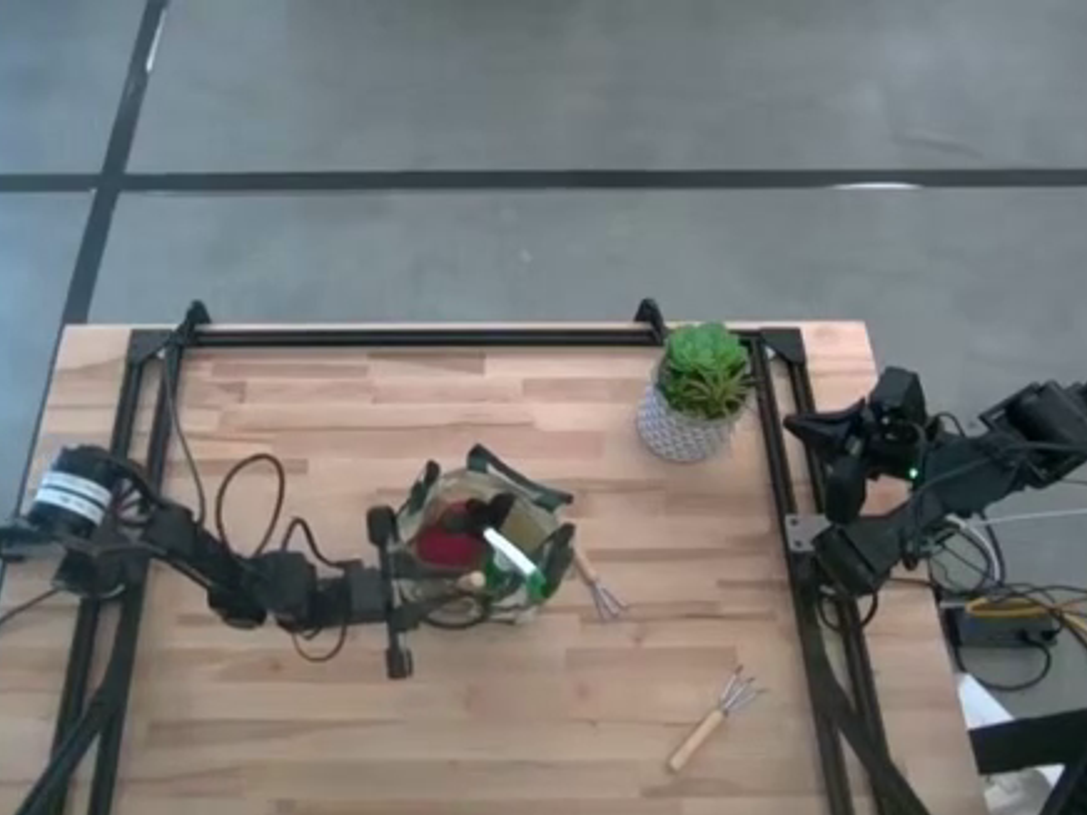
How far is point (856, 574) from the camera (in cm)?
89.8
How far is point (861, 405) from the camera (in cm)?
80.9
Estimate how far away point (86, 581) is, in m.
0.90
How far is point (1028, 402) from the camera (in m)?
0.70
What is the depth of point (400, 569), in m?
0.86
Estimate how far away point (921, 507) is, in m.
0.91
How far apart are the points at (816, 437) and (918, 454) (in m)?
0.10
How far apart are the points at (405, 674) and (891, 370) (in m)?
0.60
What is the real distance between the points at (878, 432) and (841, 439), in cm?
4.6
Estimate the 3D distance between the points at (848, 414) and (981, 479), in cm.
16.0
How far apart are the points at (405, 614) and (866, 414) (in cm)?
51.6
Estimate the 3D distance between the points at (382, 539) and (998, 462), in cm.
57.0
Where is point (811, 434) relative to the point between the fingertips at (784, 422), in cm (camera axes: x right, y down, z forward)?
1.6, 1.4, -3.0
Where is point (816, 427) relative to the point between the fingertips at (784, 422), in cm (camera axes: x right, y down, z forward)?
2.0, 0.6, -3.3
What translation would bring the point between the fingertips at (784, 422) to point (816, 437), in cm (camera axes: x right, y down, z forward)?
2.0, 1.7, -3.1
